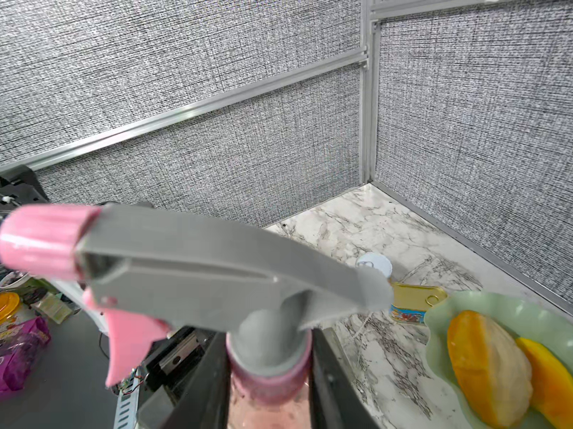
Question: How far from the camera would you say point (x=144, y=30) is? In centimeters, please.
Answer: Around 49.9 cm.

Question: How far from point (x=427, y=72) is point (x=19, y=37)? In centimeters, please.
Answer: About 87.5 cm apart.

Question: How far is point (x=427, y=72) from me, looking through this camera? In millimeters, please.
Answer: About 589 mm.

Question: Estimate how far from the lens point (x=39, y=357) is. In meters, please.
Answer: 0.563 m or so.

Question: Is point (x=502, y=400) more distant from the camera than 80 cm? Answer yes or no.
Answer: no

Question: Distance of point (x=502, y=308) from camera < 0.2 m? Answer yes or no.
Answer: no

